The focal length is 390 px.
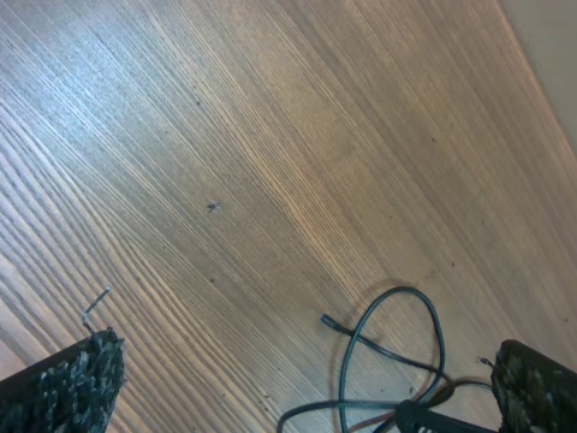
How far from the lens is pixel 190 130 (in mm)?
346

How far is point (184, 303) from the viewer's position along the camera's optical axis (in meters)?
0.34

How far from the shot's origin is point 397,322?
16.40 inches

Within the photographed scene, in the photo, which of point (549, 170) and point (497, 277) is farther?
point (549, 170)

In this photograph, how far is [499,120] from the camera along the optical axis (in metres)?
0.47

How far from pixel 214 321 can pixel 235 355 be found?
3.7 centimetres

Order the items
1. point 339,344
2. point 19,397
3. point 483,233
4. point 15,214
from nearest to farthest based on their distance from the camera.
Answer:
point 19,397 < point 15,214 < point 339,344 < point 483,233

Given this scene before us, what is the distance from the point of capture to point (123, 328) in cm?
32.8

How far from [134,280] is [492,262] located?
400 mm

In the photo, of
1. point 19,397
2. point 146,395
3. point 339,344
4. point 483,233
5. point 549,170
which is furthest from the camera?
point 549,170

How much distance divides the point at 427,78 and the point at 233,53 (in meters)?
0.22

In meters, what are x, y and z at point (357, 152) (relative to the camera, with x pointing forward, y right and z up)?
(0.400, 0.072, 0.067)

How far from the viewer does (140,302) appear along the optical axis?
33.2 centimetres

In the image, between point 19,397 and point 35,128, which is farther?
point 35,128

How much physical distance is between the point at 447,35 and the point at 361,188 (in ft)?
0.71

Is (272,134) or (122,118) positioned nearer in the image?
(122,118)

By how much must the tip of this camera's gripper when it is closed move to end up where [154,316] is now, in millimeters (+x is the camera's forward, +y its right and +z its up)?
(241, -118, -51)

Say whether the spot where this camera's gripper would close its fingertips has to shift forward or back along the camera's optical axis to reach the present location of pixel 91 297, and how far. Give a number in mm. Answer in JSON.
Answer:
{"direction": "forward", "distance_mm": 225}

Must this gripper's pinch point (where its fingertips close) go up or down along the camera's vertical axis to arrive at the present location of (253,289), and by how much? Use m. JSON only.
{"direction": "down", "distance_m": 0.033}

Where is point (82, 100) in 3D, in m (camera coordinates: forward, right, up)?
(0.318, -0.163, 0.092)

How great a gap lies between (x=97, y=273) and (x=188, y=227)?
78 millimetres

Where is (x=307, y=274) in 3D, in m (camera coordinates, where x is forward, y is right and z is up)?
(0.382, 0.019, -0.057)

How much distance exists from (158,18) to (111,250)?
0.20 m

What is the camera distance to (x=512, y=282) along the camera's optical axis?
474 millimetres

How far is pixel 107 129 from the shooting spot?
0.32 m

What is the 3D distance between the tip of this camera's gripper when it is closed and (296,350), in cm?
29.8

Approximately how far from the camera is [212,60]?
0.35 metres
